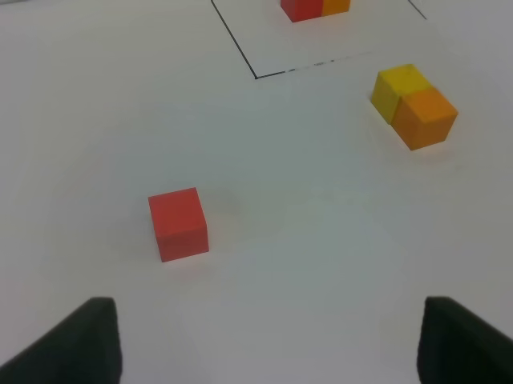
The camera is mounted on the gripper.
true length of the red block @ (177, 212) ... 0.05 meters
the red block @ (177, 212) width estimate ... 0.04 meters
d(the red block @ (177, 212), the orange block @ (425, 118)) ... 0.25 meters
closest to lens, the yellow block @ (397, 82) or the red block @ (177, 212) ... the red block
